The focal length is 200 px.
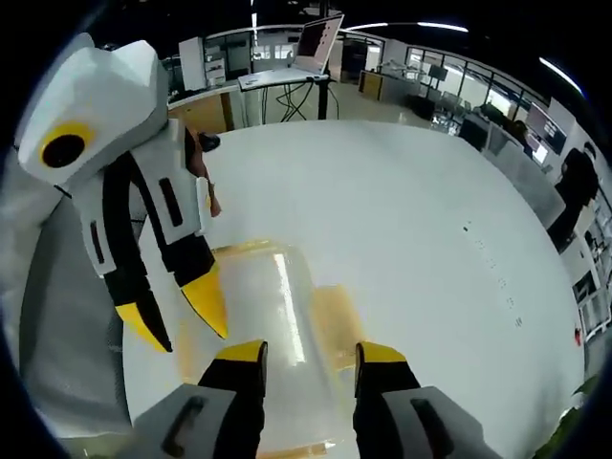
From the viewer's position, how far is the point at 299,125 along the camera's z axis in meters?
0.520

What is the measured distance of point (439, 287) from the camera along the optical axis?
0.760 ft

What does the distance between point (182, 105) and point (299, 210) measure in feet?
5.509

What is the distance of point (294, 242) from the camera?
0.269 meters

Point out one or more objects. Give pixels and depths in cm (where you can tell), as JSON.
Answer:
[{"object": "white worktop", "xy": [411, 229], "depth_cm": 29.0}, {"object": "clear plastic food container", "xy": [273, 335]}]

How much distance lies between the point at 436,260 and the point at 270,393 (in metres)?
0.280

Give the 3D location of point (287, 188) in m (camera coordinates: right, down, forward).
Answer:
(-0.034, -0.096, 0.336)

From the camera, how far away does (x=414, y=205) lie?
0.326 meters

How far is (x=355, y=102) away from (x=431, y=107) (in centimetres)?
190.8

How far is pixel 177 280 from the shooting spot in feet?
0.313

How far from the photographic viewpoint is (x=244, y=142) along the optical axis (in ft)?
1.479

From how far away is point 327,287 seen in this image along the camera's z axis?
0.233 meters

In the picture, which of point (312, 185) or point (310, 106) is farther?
point (310, 106)

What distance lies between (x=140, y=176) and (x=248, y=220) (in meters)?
0.215

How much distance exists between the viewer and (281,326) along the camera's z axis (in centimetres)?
20.4

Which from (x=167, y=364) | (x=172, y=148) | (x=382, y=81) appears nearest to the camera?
(x=172, y=148)

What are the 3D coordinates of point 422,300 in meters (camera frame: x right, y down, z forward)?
(0.147, 0.072, 0.221)

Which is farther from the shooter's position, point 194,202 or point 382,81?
point 382,81
